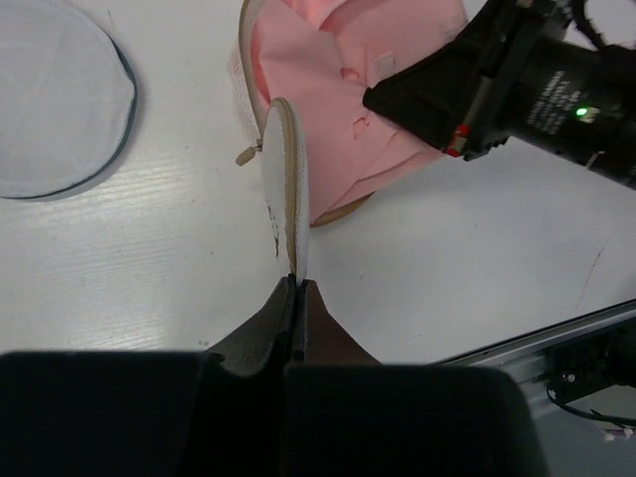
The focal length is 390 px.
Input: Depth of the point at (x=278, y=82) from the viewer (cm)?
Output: Around 29.9 cm.
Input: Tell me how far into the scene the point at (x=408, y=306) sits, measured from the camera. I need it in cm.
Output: The camera is 41.5 cm from the point at (x=408, y=306).
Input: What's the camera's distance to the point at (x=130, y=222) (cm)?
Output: About 34.2 cm from the camera.
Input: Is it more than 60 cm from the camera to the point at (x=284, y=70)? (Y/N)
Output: N
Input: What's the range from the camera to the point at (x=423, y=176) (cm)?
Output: About 41.5 cm from the camera.
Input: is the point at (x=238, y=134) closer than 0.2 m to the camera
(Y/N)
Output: N
